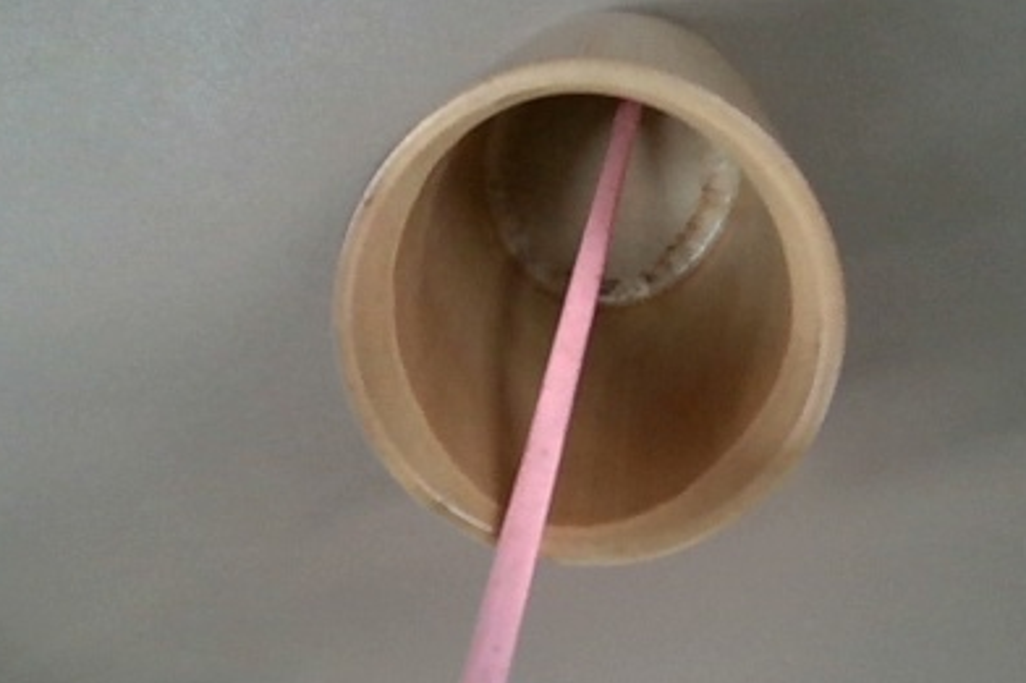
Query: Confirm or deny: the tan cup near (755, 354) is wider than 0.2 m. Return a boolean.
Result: false
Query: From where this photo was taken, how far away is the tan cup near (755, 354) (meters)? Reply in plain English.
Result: 0.188 m from the camera.
